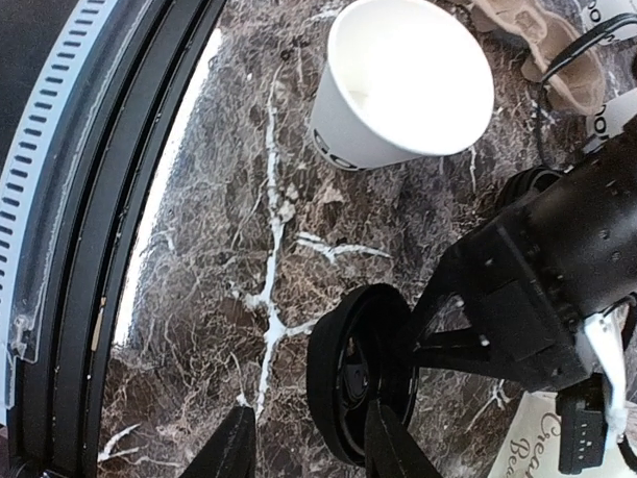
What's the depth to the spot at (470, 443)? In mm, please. That's 282 mm.
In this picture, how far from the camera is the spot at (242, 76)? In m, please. Looks like 0.239 m.
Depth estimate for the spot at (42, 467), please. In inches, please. The camera is 7.6 in from the spot at (42, 467).
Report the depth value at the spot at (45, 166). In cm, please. Roughly 20.4 cm from the viewpoint.
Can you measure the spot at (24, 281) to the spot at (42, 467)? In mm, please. Estimated: 162 mm.
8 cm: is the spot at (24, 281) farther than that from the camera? Yes
